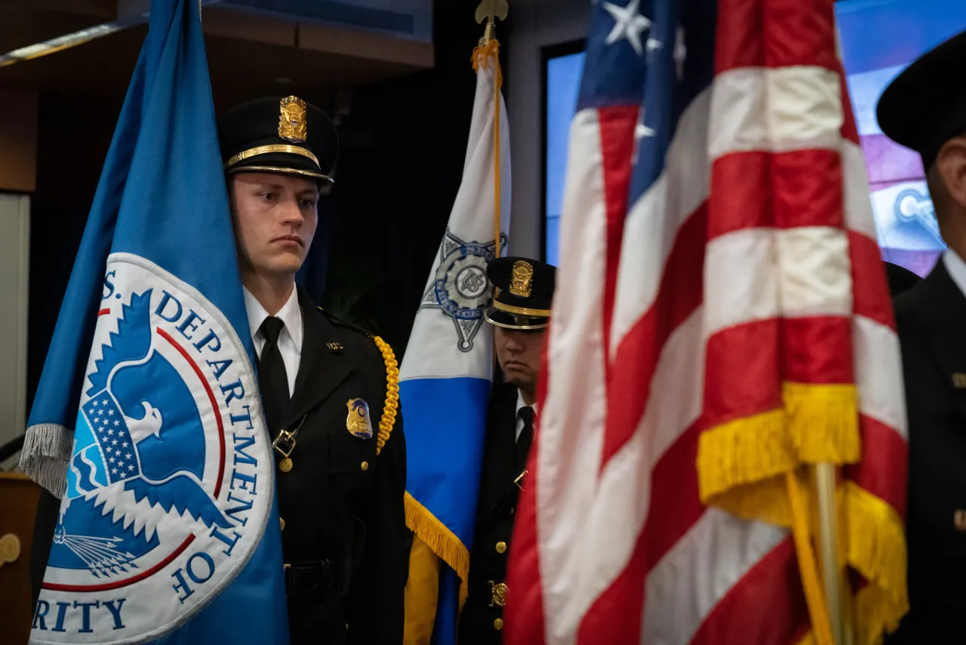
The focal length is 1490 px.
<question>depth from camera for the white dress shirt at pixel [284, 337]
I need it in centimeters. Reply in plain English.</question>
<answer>Maybe 237 centimetres.</answer>
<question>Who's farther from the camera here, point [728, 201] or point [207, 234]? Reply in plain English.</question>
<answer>My answer is point [207, 234].</answer>
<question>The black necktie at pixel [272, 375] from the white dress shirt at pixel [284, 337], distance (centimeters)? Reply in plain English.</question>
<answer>It comes to 8 centimetres.</answer>
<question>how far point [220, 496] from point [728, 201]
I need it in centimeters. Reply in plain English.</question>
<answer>About 85 centimetres, straight-line.</answer>
